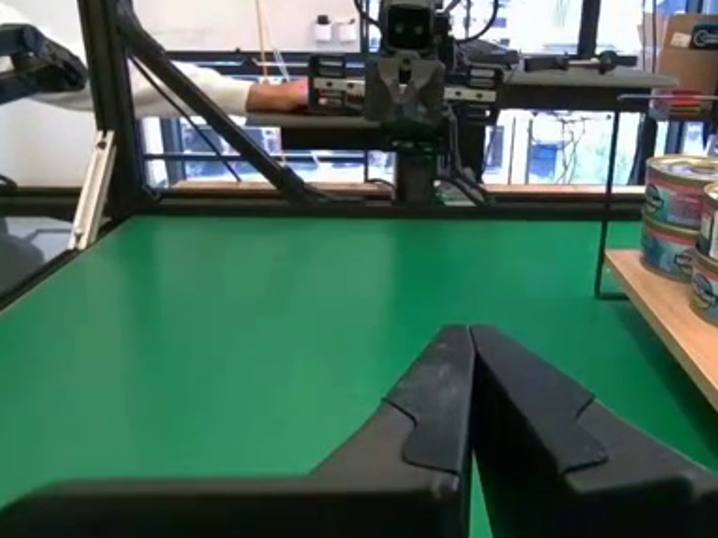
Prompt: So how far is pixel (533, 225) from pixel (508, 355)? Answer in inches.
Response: About 26.5 in.

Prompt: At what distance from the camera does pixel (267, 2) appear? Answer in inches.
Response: About 108.1 in.

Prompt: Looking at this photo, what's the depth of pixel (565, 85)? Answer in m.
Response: About 1.196 m.

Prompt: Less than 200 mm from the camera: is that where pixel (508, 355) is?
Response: Yes.

